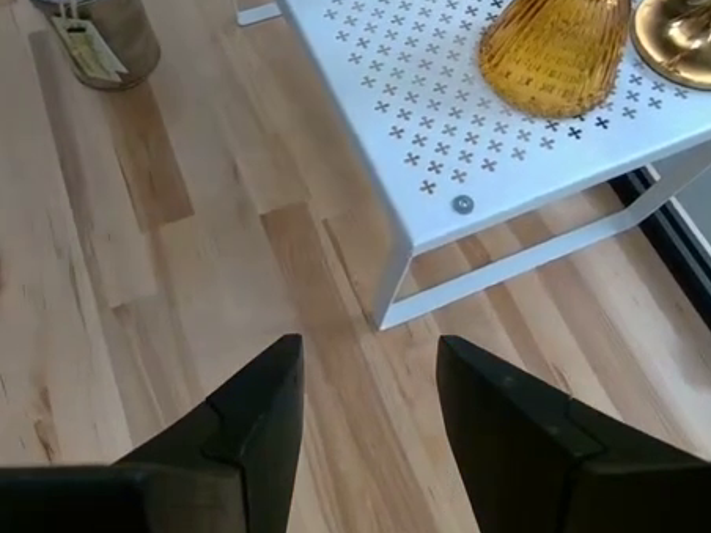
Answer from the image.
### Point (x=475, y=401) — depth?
Roughly 0.085 m

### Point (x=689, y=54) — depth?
Roughly 0.262 m

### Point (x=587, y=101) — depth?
Roughly 0.249 m

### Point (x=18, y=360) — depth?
Roughly 0.340 m

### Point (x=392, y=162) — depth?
Roughly 0.239 m

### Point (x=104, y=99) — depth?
Roughly 0.424 m

